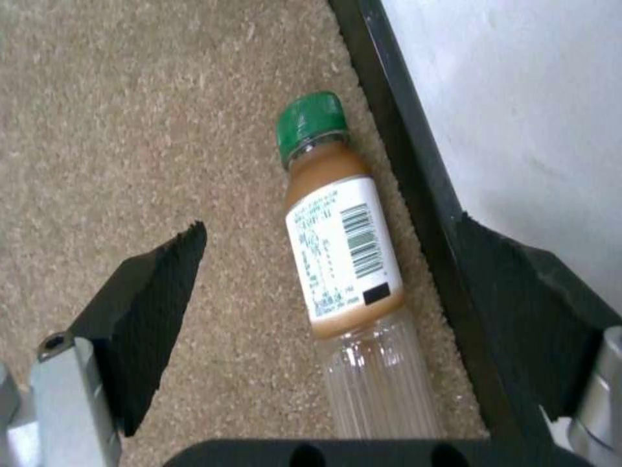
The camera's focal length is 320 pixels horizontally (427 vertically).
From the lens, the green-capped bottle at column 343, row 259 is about 15 centimeters away.
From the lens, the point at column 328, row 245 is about 16 centimeters away.
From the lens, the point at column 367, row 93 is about 21 centimeters away.
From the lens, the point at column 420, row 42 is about 15 centimeters away.
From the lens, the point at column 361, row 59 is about 19 centimeters away.
